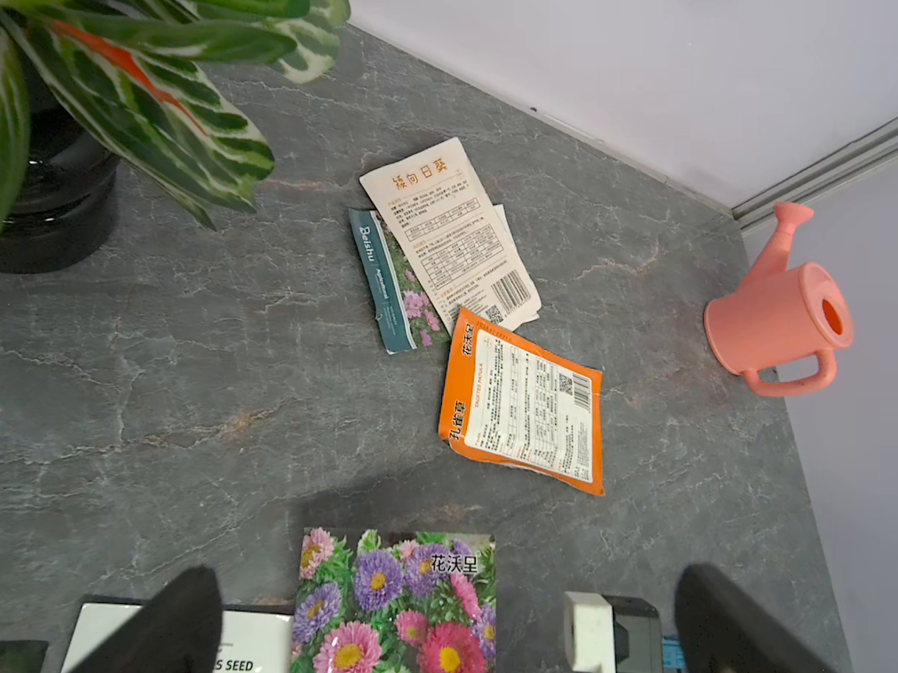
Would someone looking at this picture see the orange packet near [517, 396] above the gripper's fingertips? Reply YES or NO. YES.
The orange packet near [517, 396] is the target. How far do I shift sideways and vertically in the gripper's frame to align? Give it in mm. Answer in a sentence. To center the orange packet near [517, 396] on the tool axis, the gripper moves 69 mm right and 163 mm down.
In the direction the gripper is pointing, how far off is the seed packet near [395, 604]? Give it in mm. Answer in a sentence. The gripper's remaining advance to be level with the seed packet near [395, 604] is 113 mm.
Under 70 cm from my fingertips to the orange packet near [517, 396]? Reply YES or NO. YES.
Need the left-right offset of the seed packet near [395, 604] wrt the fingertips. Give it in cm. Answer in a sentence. For the fingers to line up with the seed packet near [395, 604], the hand should shift 2 cm left.
